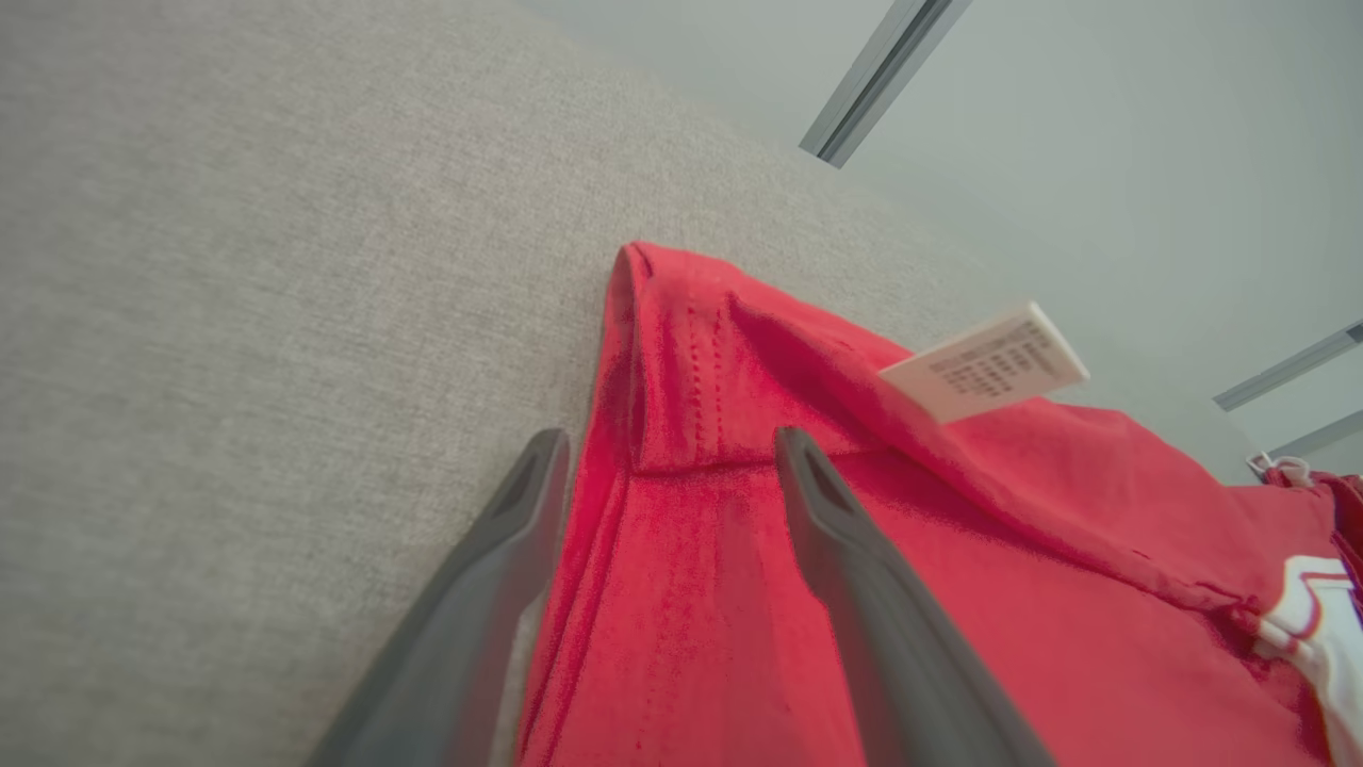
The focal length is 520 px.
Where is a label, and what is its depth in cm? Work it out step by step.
Location: (985, 361)
Opposite edges: (919, 405), (1064, 338)
Apparent size = sqrt((1064 - 919)^2 + (405 - 338)^2) = 160 px
Real size ≈ 3.4 cm
Distance from the camera = focal length * real size / apparent size = 520 * 3.4 / 160 = 11.1 cm
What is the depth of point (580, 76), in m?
0.232
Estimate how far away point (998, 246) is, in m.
0.742
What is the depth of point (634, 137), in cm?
21.2
